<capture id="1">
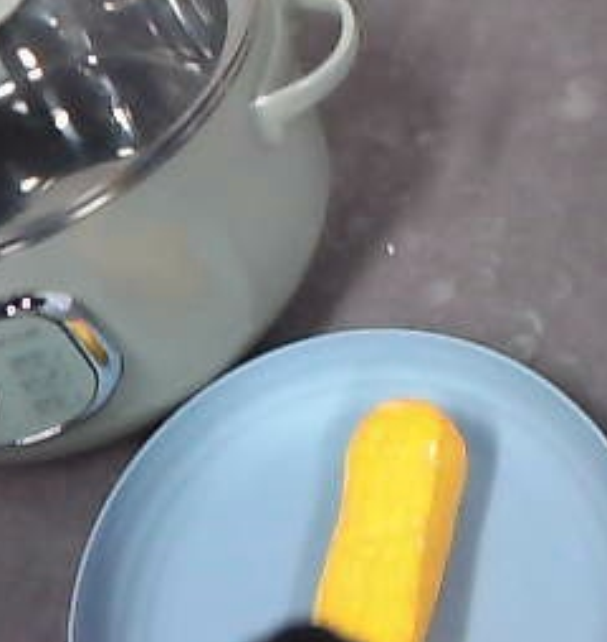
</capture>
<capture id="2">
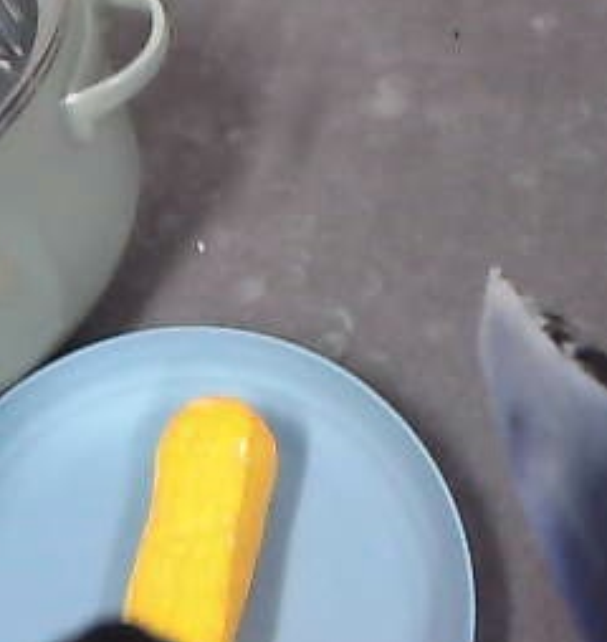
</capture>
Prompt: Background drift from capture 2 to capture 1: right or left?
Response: right

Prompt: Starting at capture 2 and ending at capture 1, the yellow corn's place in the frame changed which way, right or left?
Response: right

